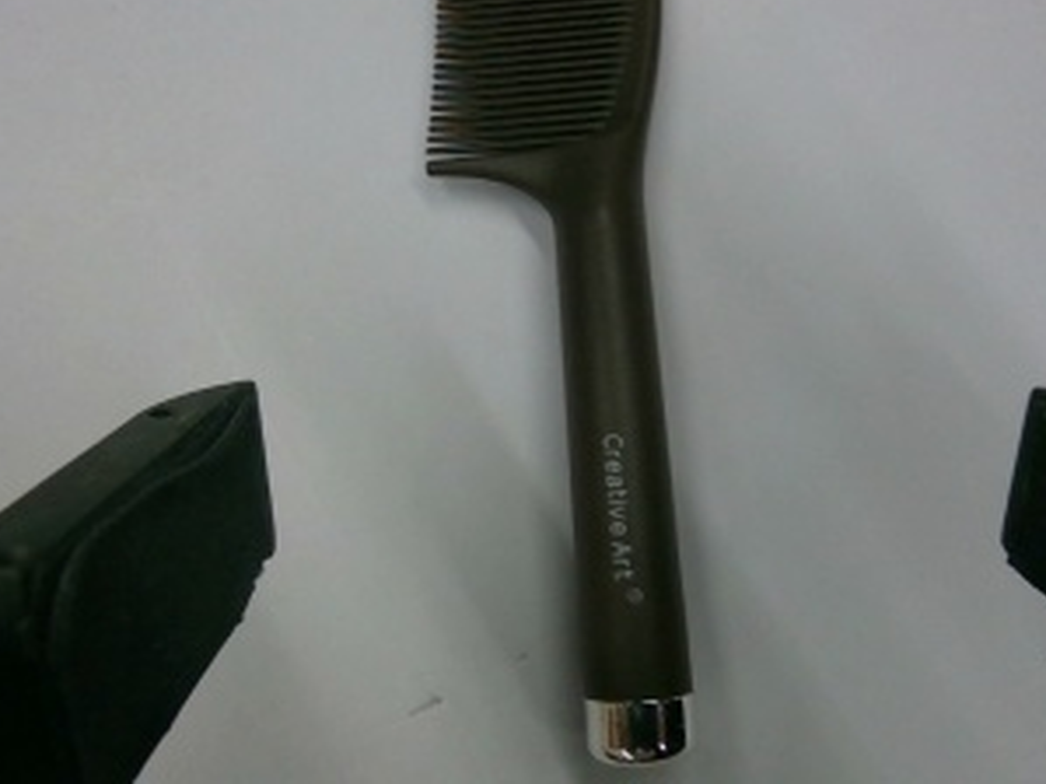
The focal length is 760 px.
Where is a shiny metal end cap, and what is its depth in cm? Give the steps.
Pixel: (641, 726)
Edges: (590, 734), (688, 730)
Size in pixels = √((688 − 590)² + (734 − 730)²) = 98 px
True size ≈ 1.6 cm
Distance from the camera = focal length × true size / size in pixels = 760 × 1.6 / 98 = 12.4 cm
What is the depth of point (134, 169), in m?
0.16
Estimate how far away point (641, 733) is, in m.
0.12
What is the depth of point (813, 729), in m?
0.14
